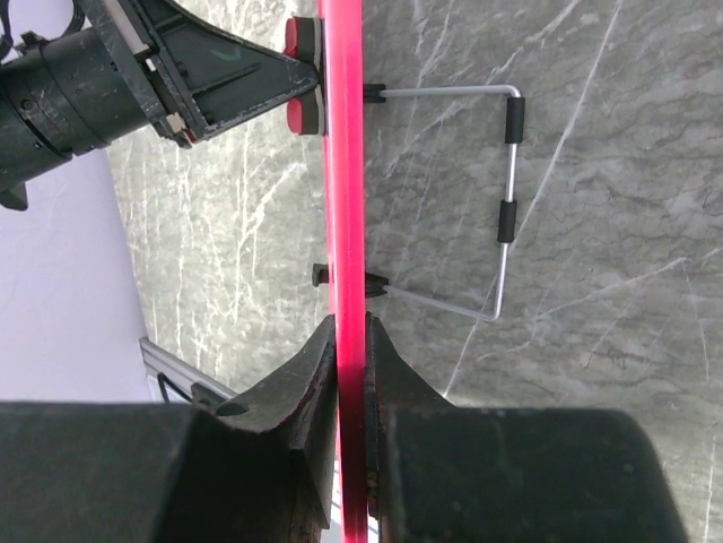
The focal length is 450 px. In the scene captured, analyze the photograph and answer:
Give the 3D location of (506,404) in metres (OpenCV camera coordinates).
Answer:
(0.100, 0.099, 0.326)

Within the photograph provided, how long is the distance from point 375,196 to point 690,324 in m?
0.224

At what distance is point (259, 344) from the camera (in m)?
0.538

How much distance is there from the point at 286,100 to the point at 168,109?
0.070m

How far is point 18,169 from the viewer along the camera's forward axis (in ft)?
0.797

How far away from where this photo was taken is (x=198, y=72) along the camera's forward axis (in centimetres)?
26.0

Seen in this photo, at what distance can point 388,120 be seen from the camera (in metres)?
0.328

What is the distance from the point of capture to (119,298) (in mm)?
773

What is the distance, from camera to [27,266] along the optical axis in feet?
2.187

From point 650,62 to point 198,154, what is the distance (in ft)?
1.482

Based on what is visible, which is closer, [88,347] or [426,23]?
[426,23]

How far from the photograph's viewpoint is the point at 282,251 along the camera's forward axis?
17.92 inches

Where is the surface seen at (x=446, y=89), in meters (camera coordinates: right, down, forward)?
(0.050, -0.117, 0.288)

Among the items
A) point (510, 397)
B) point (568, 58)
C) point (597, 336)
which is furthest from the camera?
point (510, 397)

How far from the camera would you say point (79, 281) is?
2.369ft

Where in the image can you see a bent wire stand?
(508, 204)

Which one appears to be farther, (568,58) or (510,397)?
(510,397)

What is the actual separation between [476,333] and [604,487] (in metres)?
0.304
